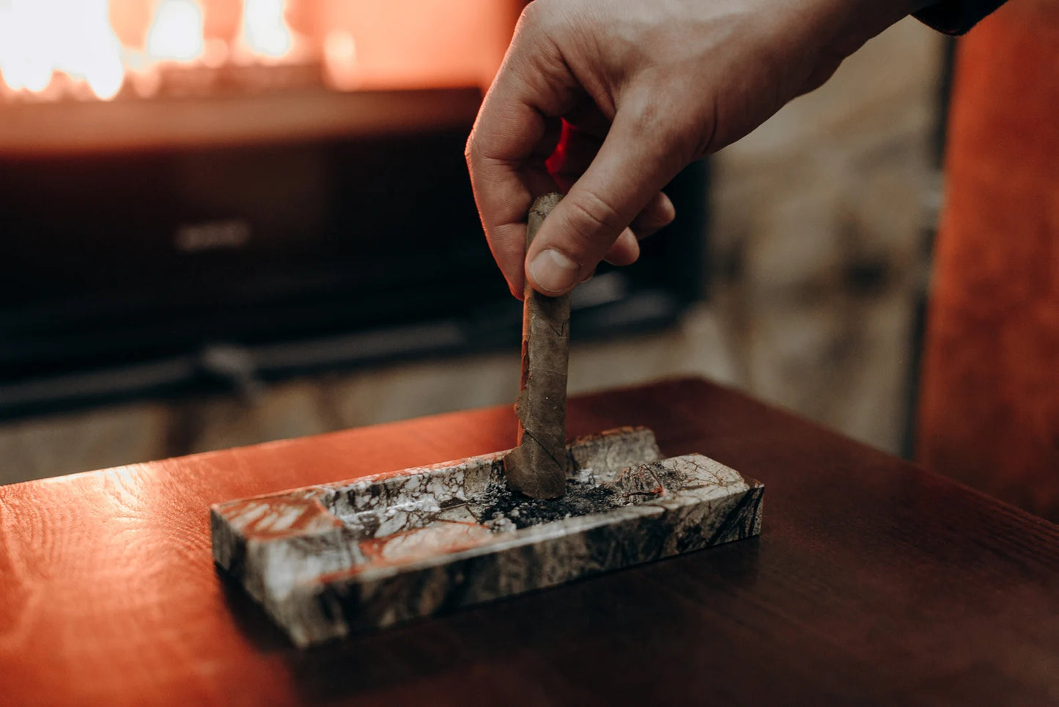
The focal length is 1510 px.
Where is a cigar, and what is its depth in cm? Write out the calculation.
Pixel: (542, 385)
Edges: (538, 497), (547, 194)
Size in pixels = √((547 − 538)² + (497 − 194)²) = 303 px
Actual size ≈ 11.2 cm
Depth = focal length × actual size ÷ size in pixels = 1510 × 11.2 ÷ 303 = 55.8 cm
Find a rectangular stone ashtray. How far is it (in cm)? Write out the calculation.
Pixel: (469, 535)
Edges: (223, 568), (761, 488)
Size in pixels = √((761 − 223)² + (568 − 488)²) = 544 px
Actual size ≈ 18.7 cm
Depth = focal length × actual size ÷ size in pixels = 1510 × 18.7 ÷ 544 = 51.9 cm
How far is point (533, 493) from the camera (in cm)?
55.6
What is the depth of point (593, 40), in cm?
55.9
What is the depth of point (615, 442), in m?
0.60
